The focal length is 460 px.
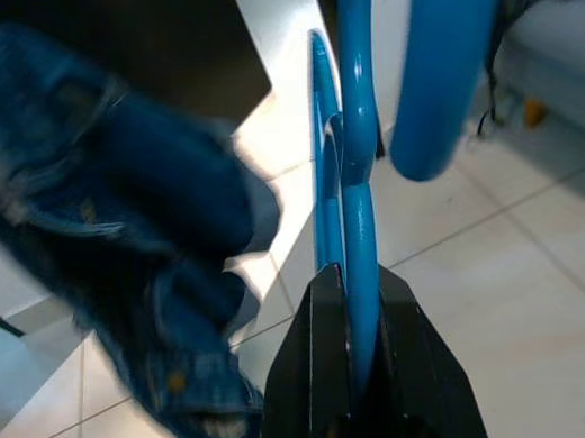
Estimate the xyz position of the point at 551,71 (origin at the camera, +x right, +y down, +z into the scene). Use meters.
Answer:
(0.477, -0.272, 0.814)

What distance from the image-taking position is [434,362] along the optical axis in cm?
6.9

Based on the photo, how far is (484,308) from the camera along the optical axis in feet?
2.856

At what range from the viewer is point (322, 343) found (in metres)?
0.072

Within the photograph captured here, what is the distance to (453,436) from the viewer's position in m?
0.061

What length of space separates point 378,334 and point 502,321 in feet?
2.881

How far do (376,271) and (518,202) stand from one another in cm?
104.0

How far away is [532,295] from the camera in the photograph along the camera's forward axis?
0.854m

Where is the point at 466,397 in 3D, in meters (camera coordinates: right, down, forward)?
(0.026, 0.026, 0.066)

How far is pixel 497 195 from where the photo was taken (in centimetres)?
102.5

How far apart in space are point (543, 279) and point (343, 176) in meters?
0.929

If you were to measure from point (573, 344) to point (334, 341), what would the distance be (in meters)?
0.885

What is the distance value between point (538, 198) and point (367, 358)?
41.63 inches

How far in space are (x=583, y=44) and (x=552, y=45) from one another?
4.8 cm

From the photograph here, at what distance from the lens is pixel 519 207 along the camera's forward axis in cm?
98.6

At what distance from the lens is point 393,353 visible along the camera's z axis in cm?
6.9

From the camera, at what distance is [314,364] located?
69 mm

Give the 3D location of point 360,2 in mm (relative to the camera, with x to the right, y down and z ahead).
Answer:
(12, -39, 81)
